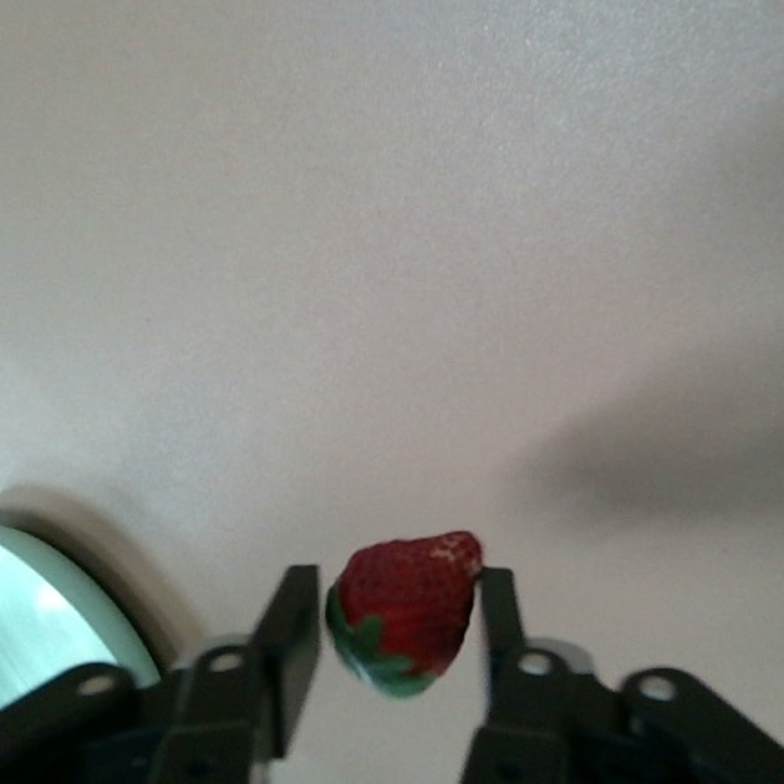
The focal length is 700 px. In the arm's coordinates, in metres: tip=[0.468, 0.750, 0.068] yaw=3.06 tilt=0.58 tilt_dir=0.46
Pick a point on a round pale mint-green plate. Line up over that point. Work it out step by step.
Round pale mint-green plate: at (22, 616)
Going straight down, the gripper lands at: (511, 474)
Error right in the picture ≈ -0.273 m
Error up in the picture ≈ -0.158 m
Picture right, in the arm's axes = (cos(yaw), sin(yaw)) = (cos(3.06), sin(3.06)) = (-0.997, 0.082)
Picture up, in the arm's axes = (-sin(yaw), cos(yaw)) = (-0.082, -0.997)
Move = error right · picture right + error up · picture up = -0.273 · (-0.997, 0.082) + (-0.158) · (-0.082, -0.997) = (0.285, 0.135) m
Target = tip + move = (0.468, 0.750) + (0.285, 0.135) = (0.753, 0.885) m
Length of the move = √(0.285² + 0.135²) = 0.315 m
Lined up before the move (within 0.02 m)? 0.315 ≥ 0.02, so no
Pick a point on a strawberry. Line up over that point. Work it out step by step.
Strawberry: at (400, 602)
Going straight down, the gripper lands at: (511, 474)
Error right in the picture ≈ 0.009 m (as if seen from straight overhead; perspective puts the point's pixel left of the landing spot)
Error up in the picture ≈ 0.018 m (as if seen from straight overhead; perspective puts the point's pixel below the landing spot)
Picture right, in the arm's axes = (cos(yaw), sin(yaw)) = (cos(3.06), sin(3.06)) = (-0.997, 0.082)
Picture up, in the arm's axes = (-sin(yaw), cos(yaw)) = (-0.082, -0.997)
Move = error right · picture right + error up · picture up = 0.009 · (-0.997, 0.082) + 0.018 · (-0.082, -0.997) = (-0.010, -0.017) m
Target = tip + move = (0.468, 0.750) + (-0.010, -0.017) = (0.458, 0.733) m
Length of the move = √((-0.010)² + (-0.017)²) = 0.01972 m
Lined up before the move (within 0.02 m)? 0.01972 < 0.02, so yes
